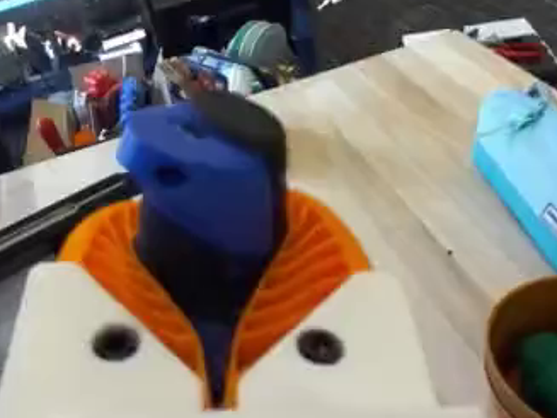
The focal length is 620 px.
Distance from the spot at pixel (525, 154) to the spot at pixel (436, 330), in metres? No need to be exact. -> ~0.24 metres
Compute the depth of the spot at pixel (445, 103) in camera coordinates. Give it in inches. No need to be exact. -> ~38 inches
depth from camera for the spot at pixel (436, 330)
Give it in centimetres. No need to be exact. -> ~64 centimetres
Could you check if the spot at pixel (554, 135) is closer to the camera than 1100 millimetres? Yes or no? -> Yes
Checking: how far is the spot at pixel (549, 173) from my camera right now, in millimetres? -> ~701 millimetres
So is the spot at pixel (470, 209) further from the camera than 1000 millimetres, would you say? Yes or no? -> No
